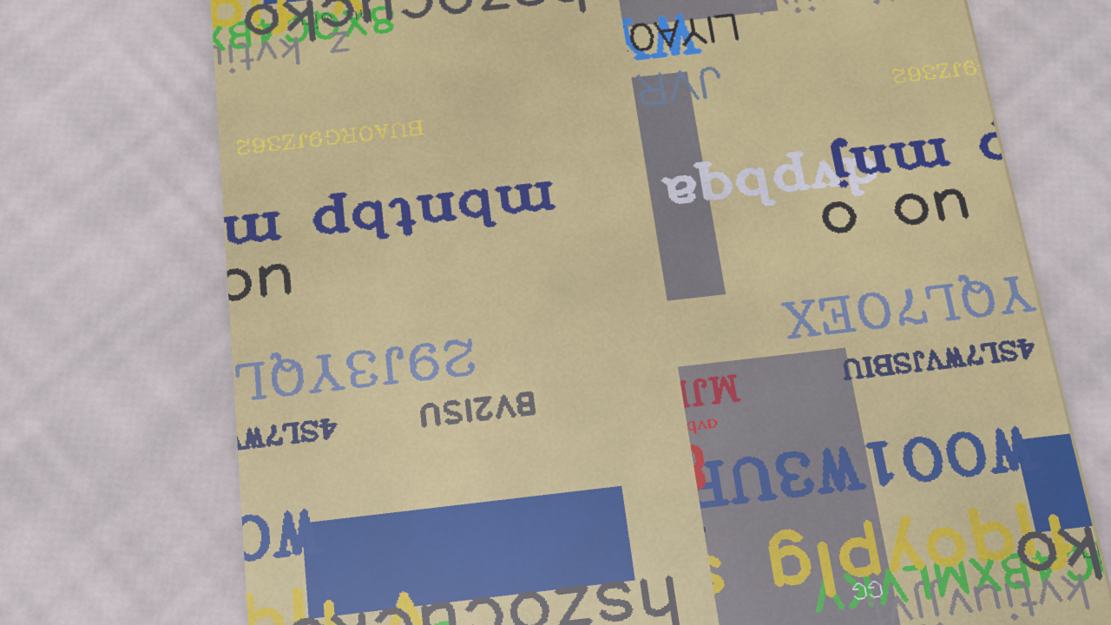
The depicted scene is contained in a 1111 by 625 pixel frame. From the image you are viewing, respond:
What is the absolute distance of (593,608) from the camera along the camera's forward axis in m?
0.424

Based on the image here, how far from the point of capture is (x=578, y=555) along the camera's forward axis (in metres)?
0.429

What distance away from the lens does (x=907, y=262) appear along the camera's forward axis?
45.7 centimetres

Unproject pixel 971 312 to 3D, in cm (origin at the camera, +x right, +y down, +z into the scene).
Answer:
(8.8, 0.0, 45.2)

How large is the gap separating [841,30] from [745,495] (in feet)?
0.376

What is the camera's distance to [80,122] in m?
0.496

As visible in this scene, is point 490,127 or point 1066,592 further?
point 490,127

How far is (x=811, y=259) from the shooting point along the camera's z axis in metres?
0.458

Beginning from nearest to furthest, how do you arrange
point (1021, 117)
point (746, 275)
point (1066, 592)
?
point (1066, 592)
point (746, 275)
point (1021, 117)

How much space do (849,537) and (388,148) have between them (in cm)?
13.2

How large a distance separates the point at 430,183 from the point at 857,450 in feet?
0.357

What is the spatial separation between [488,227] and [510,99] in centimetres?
3.3

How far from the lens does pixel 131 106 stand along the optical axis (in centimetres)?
49.8

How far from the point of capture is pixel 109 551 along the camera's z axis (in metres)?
0.450

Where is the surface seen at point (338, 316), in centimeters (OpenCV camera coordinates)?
(-4.6, 0.1, 45.3)

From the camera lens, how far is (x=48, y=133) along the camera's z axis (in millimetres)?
495

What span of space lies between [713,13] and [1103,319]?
0.362 feet

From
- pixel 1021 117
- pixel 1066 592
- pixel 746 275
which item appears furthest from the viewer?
pixel 1021 117

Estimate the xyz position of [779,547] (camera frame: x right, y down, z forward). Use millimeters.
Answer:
(45, 47, 430)

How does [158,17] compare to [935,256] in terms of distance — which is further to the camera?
[158,17]

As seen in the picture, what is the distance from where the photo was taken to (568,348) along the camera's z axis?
44.9 cm
